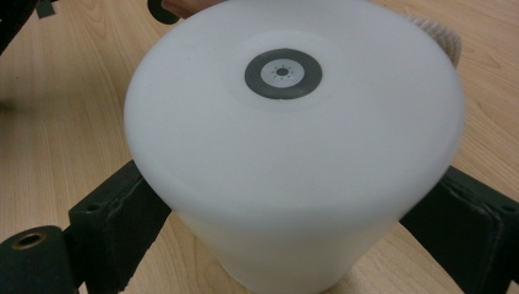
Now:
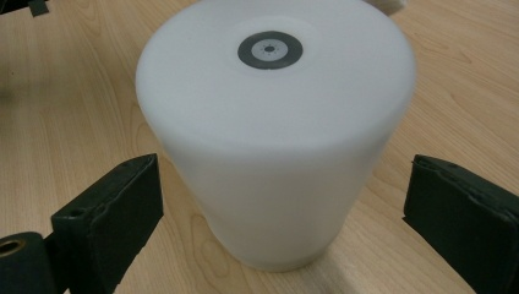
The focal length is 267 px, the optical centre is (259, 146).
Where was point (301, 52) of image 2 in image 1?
[321, 76]
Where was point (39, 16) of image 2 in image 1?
[46, 18]
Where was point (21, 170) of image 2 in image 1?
[21, 182]
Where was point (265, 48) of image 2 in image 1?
[276, 70]
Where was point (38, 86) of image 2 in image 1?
[42, 91]
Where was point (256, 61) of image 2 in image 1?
[266, 88]
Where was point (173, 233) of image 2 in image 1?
[175, 254]
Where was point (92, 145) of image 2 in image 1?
[94, 155]
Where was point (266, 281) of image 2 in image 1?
out of view
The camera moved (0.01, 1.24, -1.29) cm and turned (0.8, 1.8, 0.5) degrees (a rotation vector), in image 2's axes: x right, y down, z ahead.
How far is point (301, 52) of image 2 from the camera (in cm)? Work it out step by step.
Same point in image 1: (321, 76)
Lens distortion: small
Without the rotation = (321, 76) rotated by (-0.8, -1.8, -0.5) degrees = (311, 80)
Disparity in y = 80 − 52 = 28 px
Pixels from centre = 80 − 146 = -66 px
Depth = (focal length × move down − pixels from centre × move ahead) / disparity = (267 × 1.24 − (-66) × (-1.29)) / 28 = (331.08 − 85.14) / 28 = 245.94 / 28 = 8.8 cm
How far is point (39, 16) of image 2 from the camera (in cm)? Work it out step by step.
Same point in image 1: (46, 18)
Lens distortion: small
Without the rotation = (46, 18) rotated by (-0.8, -1.8, -0.5) degrees = (32, 21)
Disparity in x = 32 − 39 = -7 px, too small to triangulate
Estimated depth ≈ 35.5 cm
